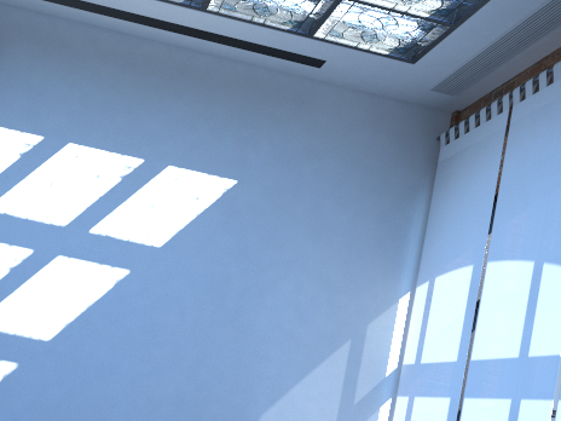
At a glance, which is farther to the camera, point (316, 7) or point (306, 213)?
point (306, 213)

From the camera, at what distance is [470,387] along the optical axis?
6945 mm

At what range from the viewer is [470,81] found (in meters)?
8.03

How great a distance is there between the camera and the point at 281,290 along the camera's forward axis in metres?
8.27

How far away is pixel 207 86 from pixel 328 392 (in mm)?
2538

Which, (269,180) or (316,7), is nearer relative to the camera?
(316,7)

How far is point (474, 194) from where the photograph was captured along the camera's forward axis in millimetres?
7713

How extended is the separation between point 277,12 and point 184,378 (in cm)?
273

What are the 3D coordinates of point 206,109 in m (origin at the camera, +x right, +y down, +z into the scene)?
(-0.58, -0.77, 8.37)

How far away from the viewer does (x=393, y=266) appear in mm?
8513

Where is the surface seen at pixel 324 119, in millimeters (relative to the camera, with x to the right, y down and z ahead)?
(339, -706, 8573)

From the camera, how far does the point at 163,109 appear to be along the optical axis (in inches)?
326

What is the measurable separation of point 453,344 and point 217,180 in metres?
2.22

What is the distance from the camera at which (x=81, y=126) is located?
8119mm

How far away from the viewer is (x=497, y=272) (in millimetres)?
6993

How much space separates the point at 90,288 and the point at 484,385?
2989 mm

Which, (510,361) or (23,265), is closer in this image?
(510,361)

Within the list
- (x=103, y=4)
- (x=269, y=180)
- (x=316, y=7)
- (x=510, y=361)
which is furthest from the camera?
(x=269, y=180)

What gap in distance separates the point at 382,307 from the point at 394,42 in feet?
6.78

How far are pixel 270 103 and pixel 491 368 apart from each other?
289cm

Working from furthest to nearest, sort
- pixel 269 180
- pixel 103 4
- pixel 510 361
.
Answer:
pixel 269 180
pixel 103 4
pixel 510 361

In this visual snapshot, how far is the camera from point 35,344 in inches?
306

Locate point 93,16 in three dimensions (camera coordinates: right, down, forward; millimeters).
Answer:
(-1389, -1432, 8062)
